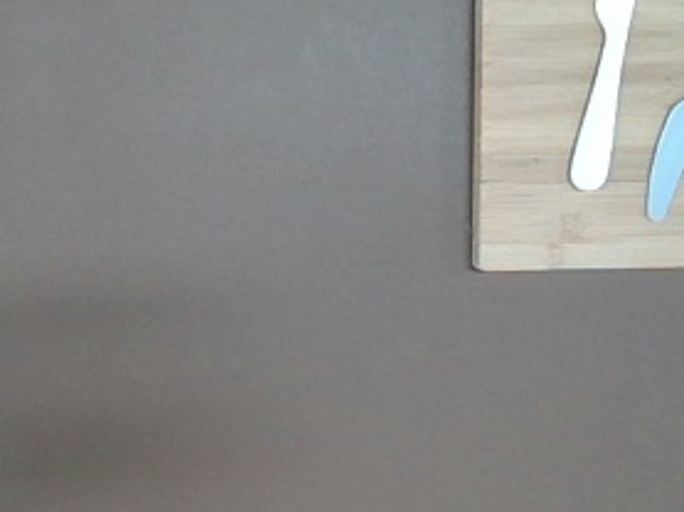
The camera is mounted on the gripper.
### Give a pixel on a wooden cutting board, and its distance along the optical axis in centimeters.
(517, 92), 59.9cm

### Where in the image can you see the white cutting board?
No white cutting board visible.

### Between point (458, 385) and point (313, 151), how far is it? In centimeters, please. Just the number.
17.7

